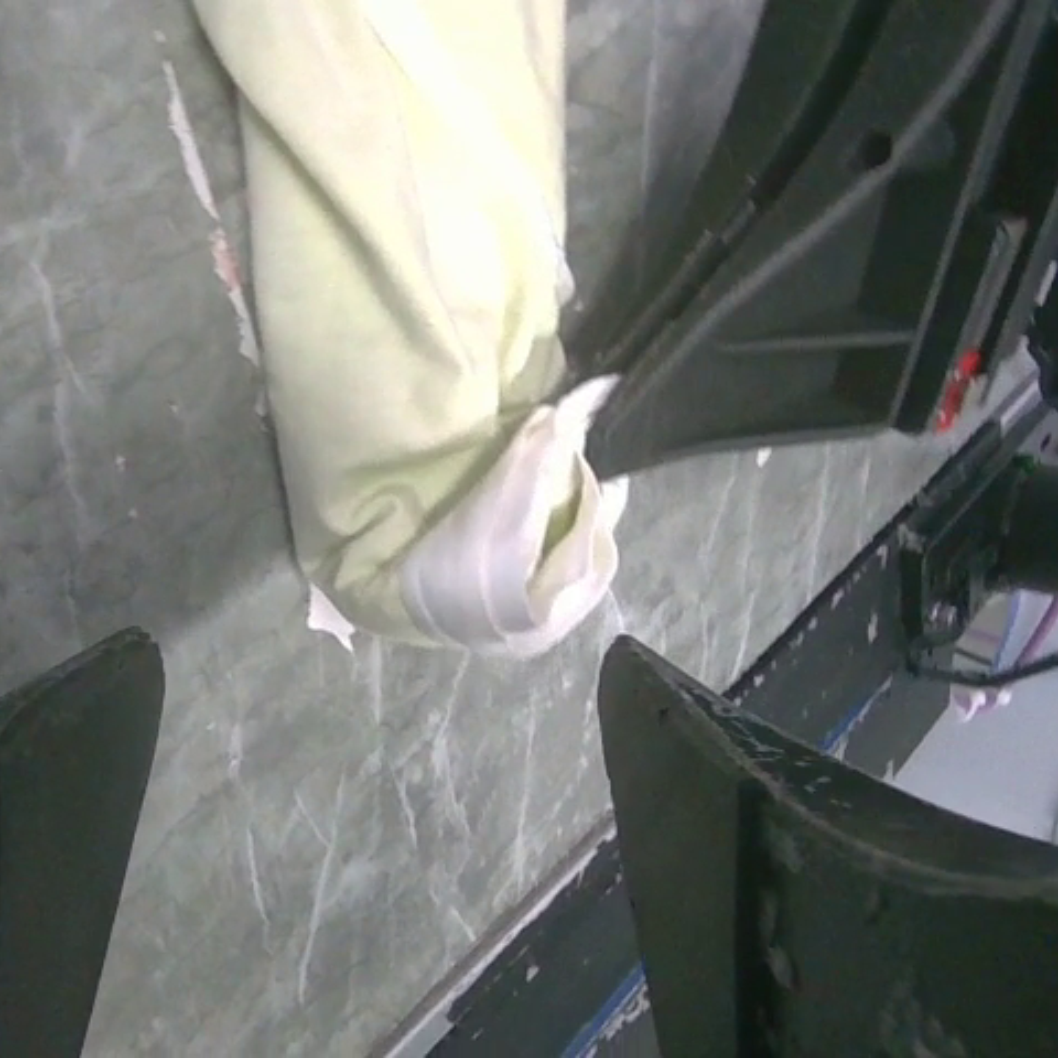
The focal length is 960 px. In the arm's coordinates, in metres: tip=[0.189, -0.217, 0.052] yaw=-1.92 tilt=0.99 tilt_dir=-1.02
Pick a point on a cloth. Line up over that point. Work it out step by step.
Cloth: pixel (452, 508)
Where the gripper would land: (223, 596)
Offset right in the image ≈ 0.030 m
Offset up in the image ≈ 0.018 m
Image right, in the arm's axes = (cos(yaw), sin(yaw)) = (cos(-1.92), sin(-1.92)) = (-0.342, -0.940)
Image up, in the arm's axes = (-sin(yaw), cos(yaw)) = (0.940, -0.342)
Move = offset right · image right + offset up · image up = 0.030 · (-0.342, -0.940) + 0.018 · (0.940, -0.342) = (0.007, -0.034) m
Target = tip + move = (0.189, -0.217) + (0.007, -0.034) = (0.196, -0.251) m
Distance to move = √(0.007² + (-0.034)²) = 0.035 m
Lined up before moving (within 0.02 m)? 0.035 ≥ 0.02, so no
